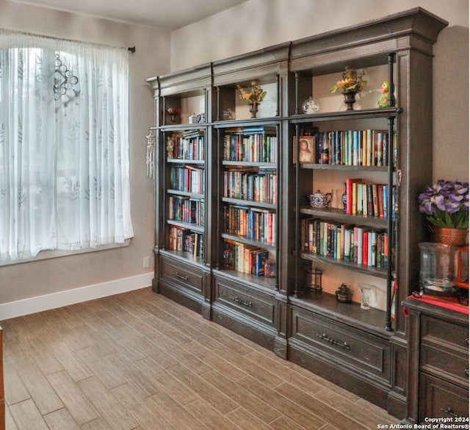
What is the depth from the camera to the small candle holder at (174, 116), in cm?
443.4
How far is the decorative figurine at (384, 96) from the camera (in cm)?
254.7
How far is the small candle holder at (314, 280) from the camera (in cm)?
320.7
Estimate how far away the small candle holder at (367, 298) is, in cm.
285.9
